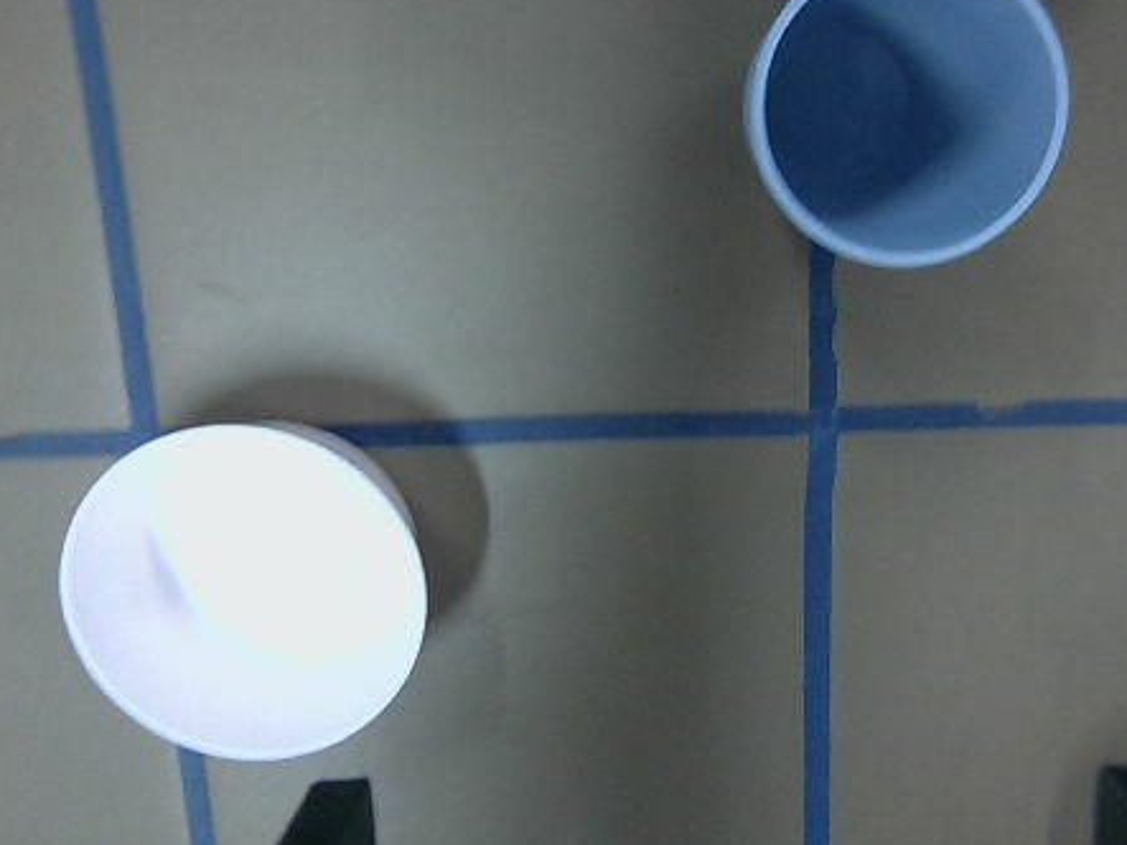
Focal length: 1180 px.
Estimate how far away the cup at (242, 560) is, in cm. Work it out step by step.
Actual span ≈ 12.2 cm
Endpoints: (242, 426), (242, 757)
Span in pixels = 757 − 426 = 331 px
Distance from the camera = focal length × actual span ÷ span in pixels = 1180 × 12.2 ÷ 331 = 43.5 cm
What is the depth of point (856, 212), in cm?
40.6
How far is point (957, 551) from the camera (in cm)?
45.0
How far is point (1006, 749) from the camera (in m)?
0.46
